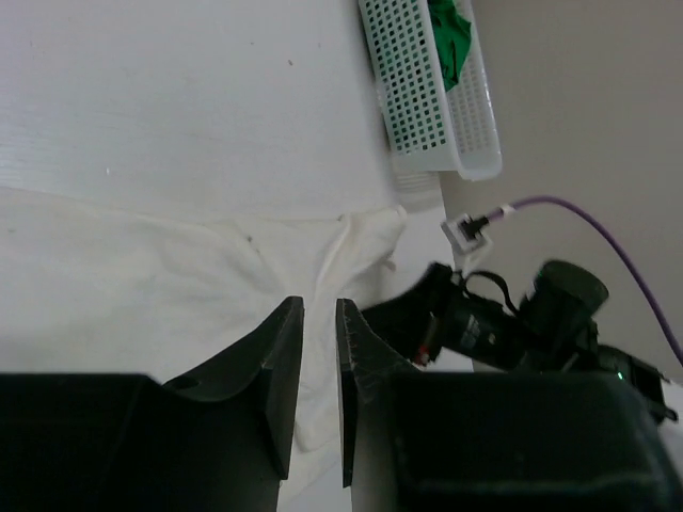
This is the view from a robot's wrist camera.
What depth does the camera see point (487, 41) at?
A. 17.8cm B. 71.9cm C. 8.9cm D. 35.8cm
B.
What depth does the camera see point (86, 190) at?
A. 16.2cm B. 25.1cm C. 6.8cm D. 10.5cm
B.
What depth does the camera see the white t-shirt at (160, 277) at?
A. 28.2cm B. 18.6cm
A.
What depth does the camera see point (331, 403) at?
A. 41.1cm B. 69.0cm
A.
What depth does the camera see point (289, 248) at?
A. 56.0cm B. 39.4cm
B.
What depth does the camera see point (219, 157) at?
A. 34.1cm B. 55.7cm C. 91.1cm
A.
